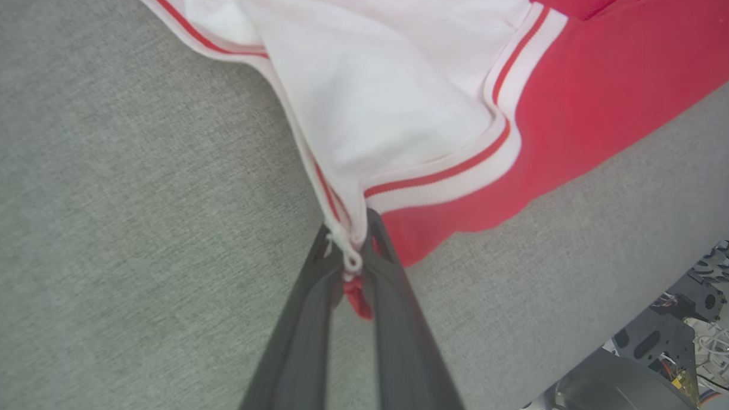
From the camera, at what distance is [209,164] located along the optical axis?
12.5 centimetres

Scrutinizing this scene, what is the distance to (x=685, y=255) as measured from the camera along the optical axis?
0.187 meters

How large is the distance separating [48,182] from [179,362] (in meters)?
0.096

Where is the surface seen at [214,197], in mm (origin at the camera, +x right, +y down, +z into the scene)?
(-65, -3, 126)

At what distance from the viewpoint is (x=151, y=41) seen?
0.120 meters

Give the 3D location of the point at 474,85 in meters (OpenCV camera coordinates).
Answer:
(0.052, -0.056, 0.135)

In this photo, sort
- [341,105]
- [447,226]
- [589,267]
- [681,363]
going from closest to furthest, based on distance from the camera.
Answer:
1. [341,105]
2. [447,226]
3. [589,267]
4. [681,363]

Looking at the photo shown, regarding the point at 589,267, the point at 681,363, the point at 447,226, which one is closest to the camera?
the point at 447,226

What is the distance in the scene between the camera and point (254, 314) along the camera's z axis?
13.3 centimetres

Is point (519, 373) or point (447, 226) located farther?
point (519, 373)

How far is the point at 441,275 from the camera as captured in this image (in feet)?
0.486

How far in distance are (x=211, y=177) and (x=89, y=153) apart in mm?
52

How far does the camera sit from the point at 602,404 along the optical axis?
329 mm

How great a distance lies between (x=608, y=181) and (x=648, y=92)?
5.2 cm

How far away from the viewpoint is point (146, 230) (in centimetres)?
12.3

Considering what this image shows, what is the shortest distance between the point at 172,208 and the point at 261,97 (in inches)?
2.43

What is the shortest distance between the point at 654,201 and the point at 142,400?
295 millimetres

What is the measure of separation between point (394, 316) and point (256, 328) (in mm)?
93

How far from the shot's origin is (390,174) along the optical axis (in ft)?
0.386

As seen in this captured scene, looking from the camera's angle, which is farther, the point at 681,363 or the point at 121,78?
the point at 681,363

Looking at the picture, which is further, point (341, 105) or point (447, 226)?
point (447, 226)

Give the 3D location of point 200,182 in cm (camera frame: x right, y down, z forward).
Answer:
(-7.1, -1.0, 12.5)

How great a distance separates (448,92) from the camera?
0.122 m
